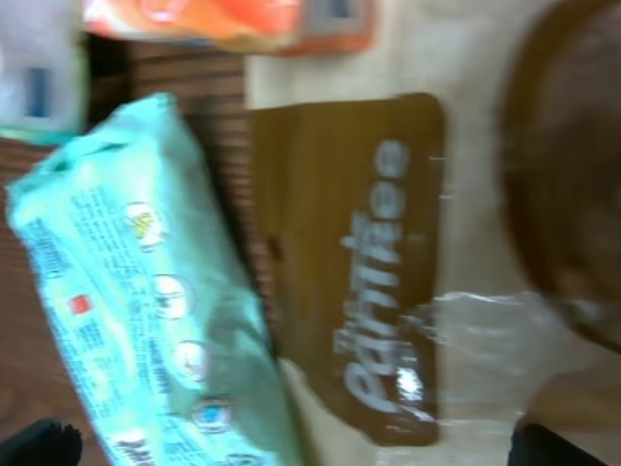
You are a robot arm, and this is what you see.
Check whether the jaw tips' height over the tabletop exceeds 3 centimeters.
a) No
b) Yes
b
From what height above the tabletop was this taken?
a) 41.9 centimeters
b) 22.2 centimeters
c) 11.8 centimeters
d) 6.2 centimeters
c
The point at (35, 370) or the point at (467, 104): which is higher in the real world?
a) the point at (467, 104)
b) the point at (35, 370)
a
